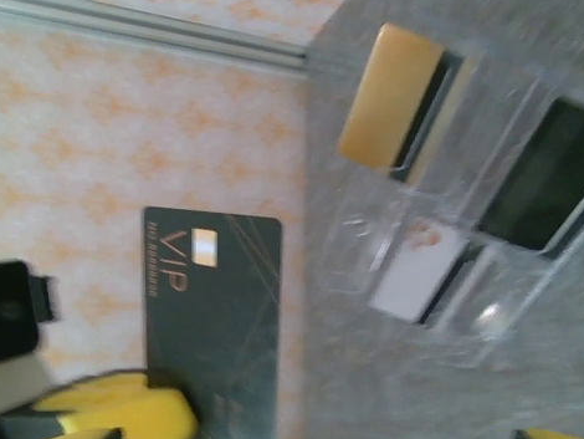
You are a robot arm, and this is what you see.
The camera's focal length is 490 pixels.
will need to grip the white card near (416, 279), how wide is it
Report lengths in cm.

3.9 cm

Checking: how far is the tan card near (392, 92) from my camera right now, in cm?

29.4 cm

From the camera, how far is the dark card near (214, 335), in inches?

6.0 in

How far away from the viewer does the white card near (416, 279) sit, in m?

0.345 m

